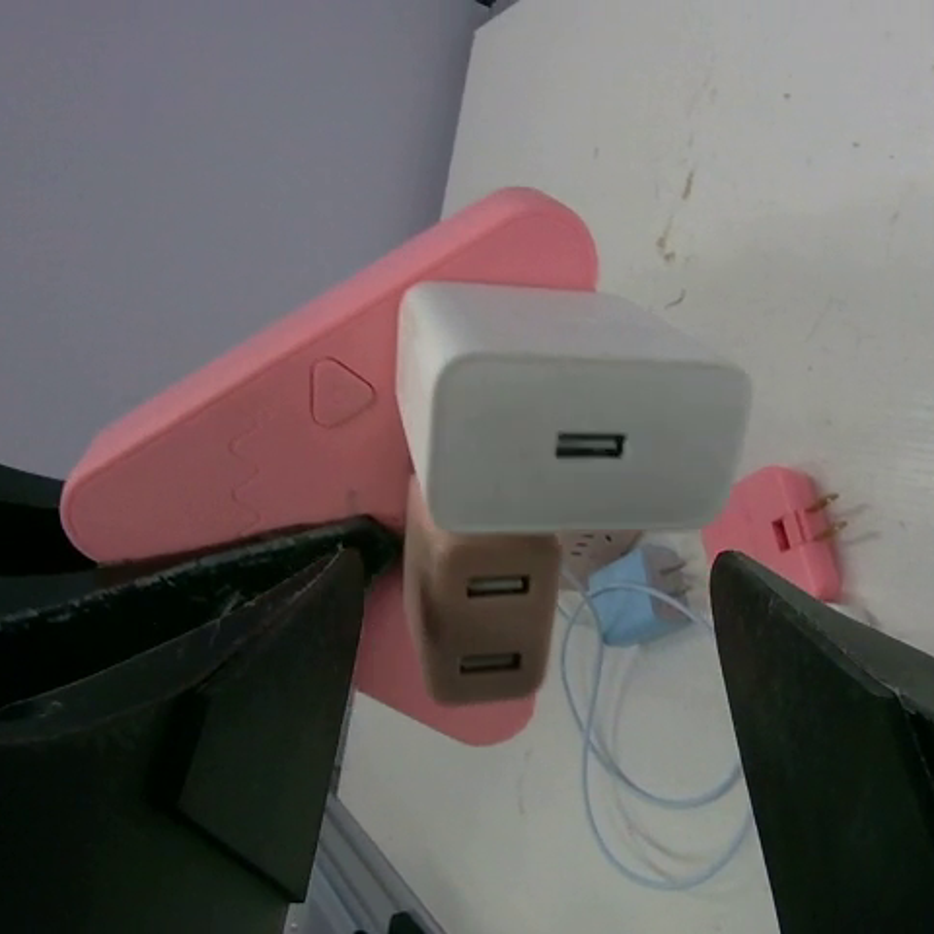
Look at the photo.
Reading this image like a line of Arabic text, which would you reach first, the white plug at (563, 413) or the small pink connector at (775, 520)?
Answer:
the small pink connector
Would sliding the white plug at (563, 413) leftward in the image start closing the horizontal gap to the small pink connector at (775, 520)?
Answer:
no
